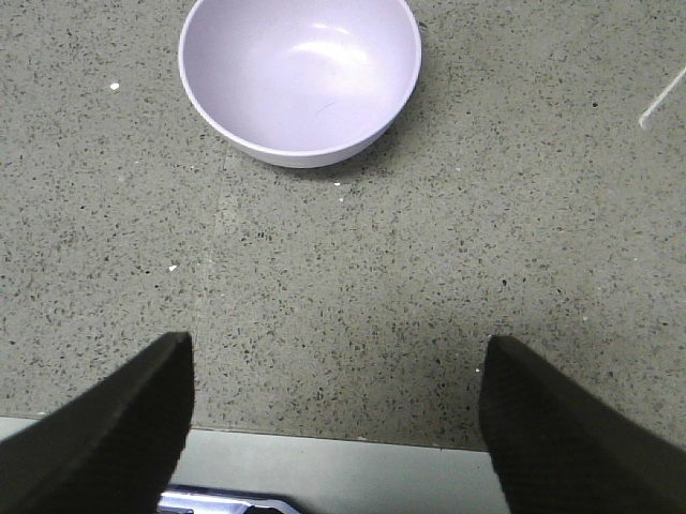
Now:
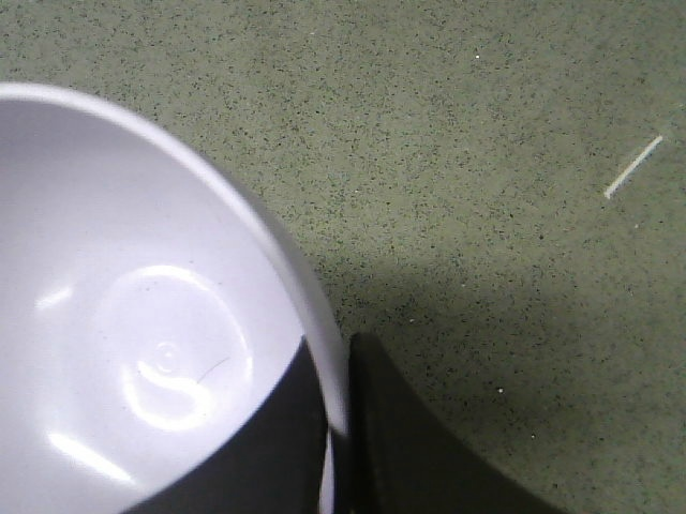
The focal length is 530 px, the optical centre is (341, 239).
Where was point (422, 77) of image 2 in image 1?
out of view
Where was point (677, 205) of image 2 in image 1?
out of view
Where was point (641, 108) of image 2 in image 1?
out of view
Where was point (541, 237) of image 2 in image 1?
[595, 105]
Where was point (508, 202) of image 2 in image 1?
[557, 67]
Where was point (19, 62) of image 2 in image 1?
out of view
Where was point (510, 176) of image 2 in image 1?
[559, 39]
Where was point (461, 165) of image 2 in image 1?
[502, 26]
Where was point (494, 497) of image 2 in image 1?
on the gripper
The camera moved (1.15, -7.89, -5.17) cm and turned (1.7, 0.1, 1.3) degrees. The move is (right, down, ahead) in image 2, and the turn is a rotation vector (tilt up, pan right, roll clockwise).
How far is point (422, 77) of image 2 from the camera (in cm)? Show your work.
In image 1: out of view, so can't triangulate
Depth: about 45.5 cm
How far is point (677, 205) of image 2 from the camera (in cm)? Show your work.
In image 1: out of view, so can't triangulate
Depth: about 41.1 cm
